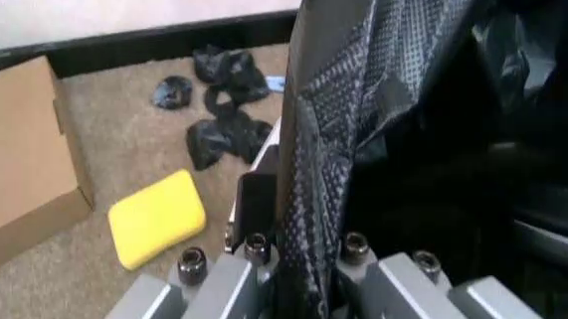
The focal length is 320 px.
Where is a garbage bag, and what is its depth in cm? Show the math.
Pixel: (172, 94)
Opposite edges: (155, 89), (190, 95)
Size in the image = √((190 - 155)² + (95 - 89)²) = 36 px
Real size ≈ 5.8 cm
Depth = focal length · real size / size in the image = 320 · 5.8 / 36 = 51.6 cm
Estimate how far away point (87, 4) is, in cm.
46.0
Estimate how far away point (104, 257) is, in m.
0.412
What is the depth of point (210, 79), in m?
0.545
